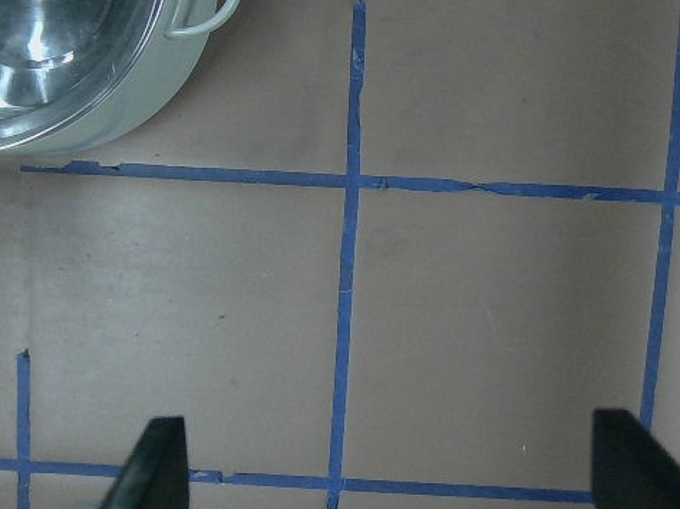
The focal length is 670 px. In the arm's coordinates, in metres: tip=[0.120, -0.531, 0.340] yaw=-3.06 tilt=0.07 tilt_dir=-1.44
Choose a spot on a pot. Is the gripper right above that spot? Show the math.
Pot: pixel (48, 10)
Spot straight below the gripper: (358, 250)
Error right in the picture ≈ -0.185 m
Error up in the picture ≈ 0.163 m
Picture right, in the arm's axes = (cos(yaw), sin(yaw)) = (cos(-3.06), sin(-3.06)) = (-0.997, -0.082)
Picture up, in the arm's axes = (-sin(yaw), cos(yaw)) = (0.082, -0.997)
Move = error right × picture right + error up × picture up = -0.185 × (-0.997, -0.082) + 0.163 × (0.082, -0.997) = (0.198, -0.147) m
New position = tip + move = (0.120, -0.531) + (0.198, -0.147) = (0.318, -0.678) m
Distance to move = √(0.198² + (-0.147)²) = 0.247 m
Lined up (within 0.02 m)? 0.247 ≥ 0.02, so no
